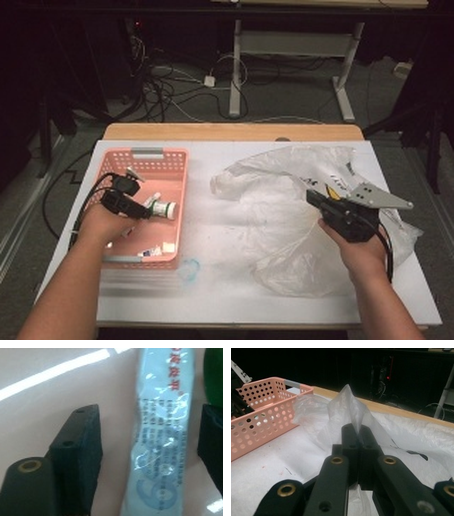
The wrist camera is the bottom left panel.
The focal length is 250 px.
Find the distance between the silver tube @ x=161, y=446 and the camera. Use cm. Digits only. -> 9.3
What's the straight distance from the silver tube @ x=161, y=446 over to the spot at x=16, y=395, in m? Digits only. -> 0.066
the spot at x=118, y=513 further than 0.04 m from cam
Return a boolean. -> true
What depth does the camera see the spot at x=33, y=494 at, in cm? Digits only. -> 6.5
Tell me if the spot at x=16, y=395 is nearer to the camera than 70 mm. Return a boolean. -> false
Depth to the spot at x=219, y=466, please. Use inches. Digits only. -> 3.1
